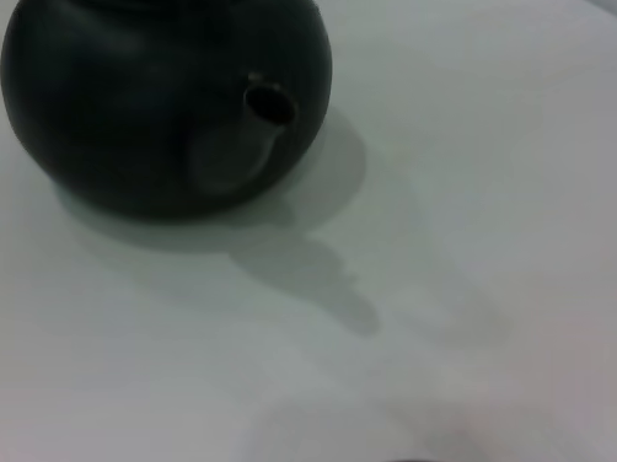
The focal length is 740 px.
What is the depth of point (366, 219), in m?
0.299
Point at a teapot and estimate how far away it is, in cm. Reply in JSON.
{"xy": [165, 87], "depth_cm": 24.5}
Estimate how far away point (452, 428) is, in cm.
22.5
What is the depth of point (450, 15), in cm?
44.2
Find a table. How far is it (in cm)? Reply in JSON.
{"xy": [473, 124], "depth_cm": 35.2}
